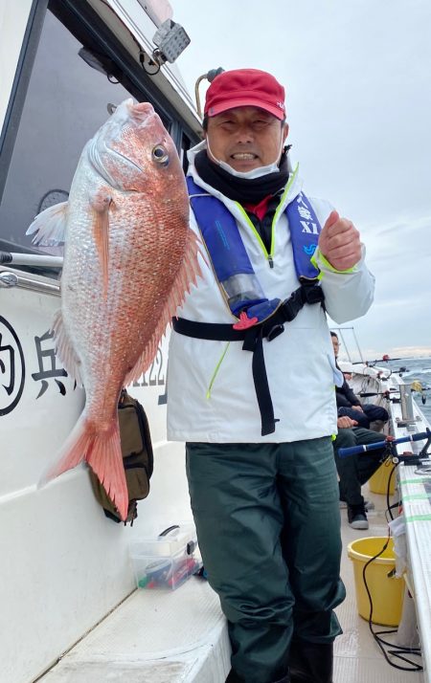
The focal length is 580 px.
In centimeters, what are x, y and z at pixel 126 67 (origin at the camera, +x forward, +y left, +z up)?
(283, 43, 133)

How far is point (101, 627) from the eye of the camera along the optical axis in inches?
88.8

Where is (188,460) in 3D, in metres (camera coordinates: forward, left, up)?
(2.13, 0.10, -0.44)

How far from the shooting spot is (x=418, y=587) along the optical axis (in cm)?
199

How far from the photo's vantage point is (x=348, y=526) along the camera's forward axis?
203 inches

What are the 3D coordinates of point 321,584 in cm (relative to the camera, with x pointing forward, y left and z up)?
(216, -39, -90)

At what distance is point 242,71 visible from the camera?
2164 millimetres

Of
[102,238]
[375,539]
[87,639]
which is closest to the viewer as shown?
[102,238]

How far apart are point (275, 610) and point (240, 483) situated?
452mm

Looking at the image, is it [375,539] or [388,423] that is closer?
[375,539]

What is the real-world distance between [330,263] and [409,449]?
2585mm

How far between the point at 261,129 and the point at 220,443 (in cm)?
117

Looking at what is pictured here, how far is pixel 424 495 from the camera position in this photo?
304 centimetres

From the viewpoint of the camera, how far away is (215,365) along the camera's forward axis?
2.02m

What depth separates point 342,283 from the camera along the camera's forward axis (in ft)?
6.57

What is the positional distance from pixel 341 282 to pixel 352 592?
275cm

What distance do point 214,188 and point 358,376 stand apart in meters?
9.88

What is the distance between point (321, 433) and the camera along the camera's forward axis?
208 centimetres

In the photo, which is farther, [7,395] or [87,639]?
[87,639]

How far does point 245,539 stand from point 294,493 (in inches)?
10.3

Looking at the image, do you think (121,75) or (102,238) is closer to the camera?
(102,238)

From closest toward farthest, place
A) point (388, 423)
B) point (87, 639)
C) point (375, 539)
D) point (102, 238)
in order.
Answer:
1. point (102, 238)
2. point (87, 639)
3. point (375, 539)
4. point (388, 423)

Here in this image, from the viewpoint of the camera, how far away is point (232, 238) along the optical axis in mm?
2082
